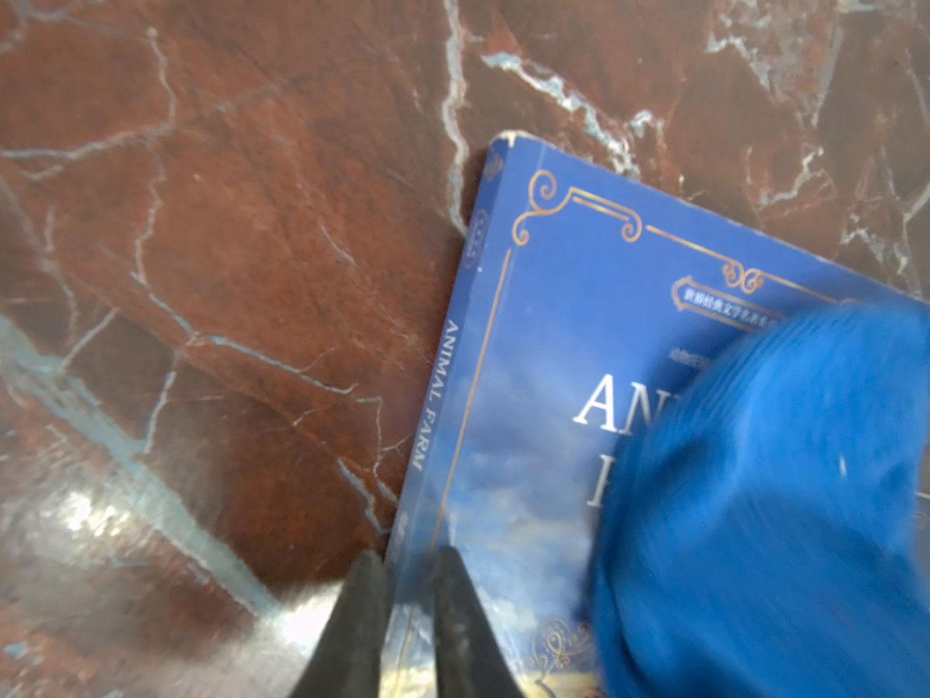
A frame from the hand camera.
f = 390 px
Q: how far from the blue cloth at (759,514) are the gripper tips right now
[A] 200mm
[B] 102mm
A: [B] 102mm
